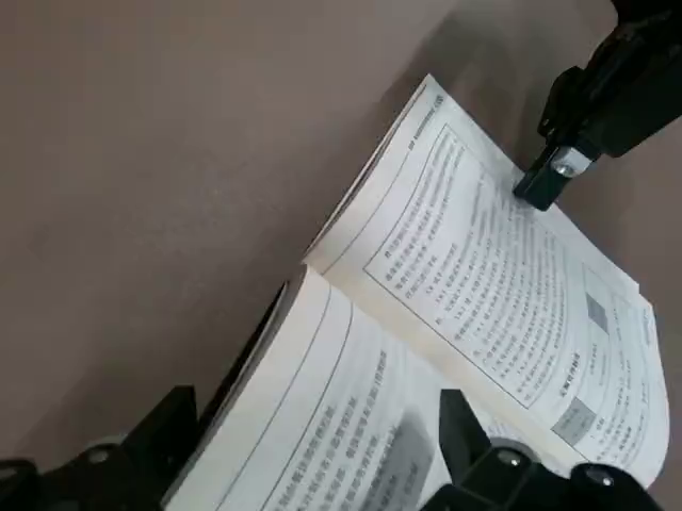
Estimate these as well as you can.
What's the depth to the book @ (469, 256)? 0.220 m.
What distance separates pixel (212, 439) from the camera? 0.119 m.
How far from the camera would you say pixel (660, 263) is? 0.364 m.
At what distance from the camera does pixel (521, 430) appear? 0.212 m.
